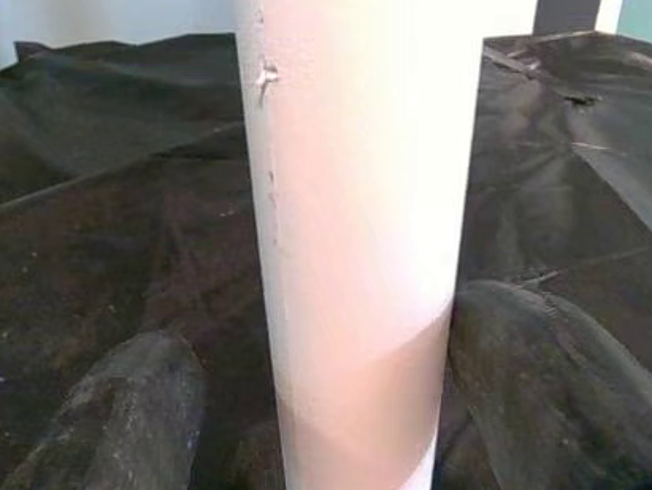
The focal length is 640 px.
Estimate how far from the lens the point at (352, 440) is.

Around 9.6 cm.

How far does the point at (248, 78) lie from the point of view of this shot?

7.8 cm.

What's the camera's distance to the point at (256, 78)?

Its depth is about 7.6 cm.

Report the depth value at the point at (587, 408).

About 6.8 cm from the camera.

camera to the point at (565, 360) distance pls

It's roughly 7.4 cm from the lens.

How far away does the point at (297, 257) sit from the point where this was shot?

Around 8.4 cm.

